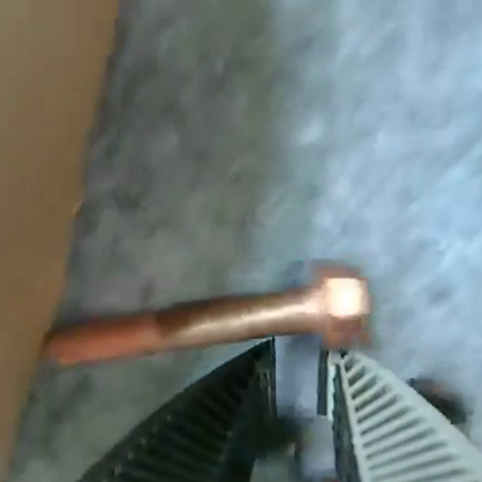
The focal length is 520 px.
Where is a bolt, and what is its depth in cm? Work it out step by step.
Position in the image: (201, 322)
Edge pixels: (72, 322), (369, 304)
Apparent size = √((369 − 72)² + (322 − 304)²) = 298 px
Physical size ≈ 6.5 cm
Depth = focal length × physical size / apparent size = 520 × 6.5 / 298 = 11.3 cm
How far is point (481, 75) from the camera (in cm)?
9.2
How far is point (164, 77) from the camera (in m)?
0.092
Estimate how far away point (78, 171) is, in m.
0.100
